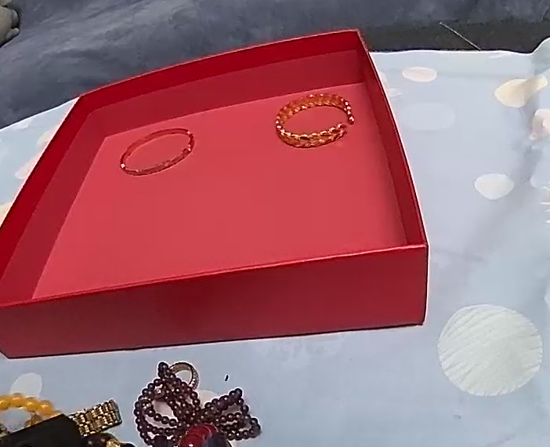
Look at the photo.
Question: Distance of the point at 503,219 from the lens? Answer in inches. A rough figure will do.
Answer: 10 inches

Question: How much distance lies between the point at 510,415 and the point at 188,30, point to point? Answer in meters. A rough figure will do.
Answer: 0.86 meters

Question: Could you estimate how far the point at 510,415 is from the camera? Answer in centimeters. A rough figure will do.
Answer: 17 centimeters

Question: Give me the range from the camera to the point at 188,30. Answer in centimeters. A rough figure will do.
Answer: 87 centimeters

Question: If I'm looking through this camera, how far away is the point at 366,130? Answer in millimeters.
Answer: 335 millimeters

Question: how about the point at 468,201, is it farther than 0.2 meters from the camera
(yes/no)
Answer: yes

